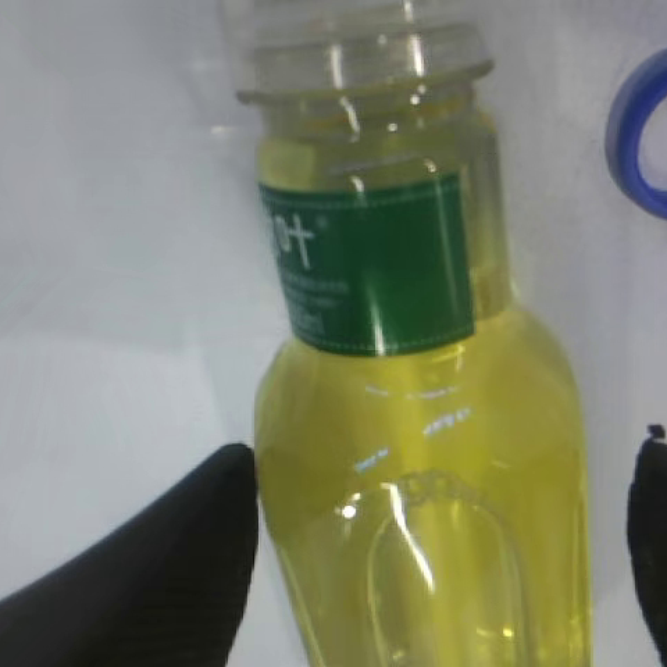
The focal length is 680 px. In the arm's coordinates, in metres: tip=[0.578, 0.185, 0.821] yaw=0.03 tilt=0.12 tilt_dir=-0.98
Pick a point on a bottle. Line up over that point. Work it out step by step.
Bottle: at (421, 464)
Going straight down, the gripper lands at: (448, 511)
Gap right in the image ≈ -0.006 m
Gap up in the image ≈ 0.015 m
Image right, in the arm's axes = (cos(yaw), sin(yaw)) = (cos(0.03), sin(0.03)) = (1.000, 0.030)
Image up, in the arm's axes = (-sin(yaw), cos(yaw)) = (-0.030, 1.000)
Move = gap right * image right + gap up * image up = -0.006 * (1.000, 0.030) + 0.015 * (-0.030, 1.000) = (-0.006, 0.015) m
New position = tip + move = (0.578, 0.185) + (-0.006, 0.015) = (0.572, 0.200) m
Distance to move = sqrt((-0.006)^2 + 0.015^2) = 0.016 m
Already lined up (within 0.02 m)? 0.016 < 0.02, so yes
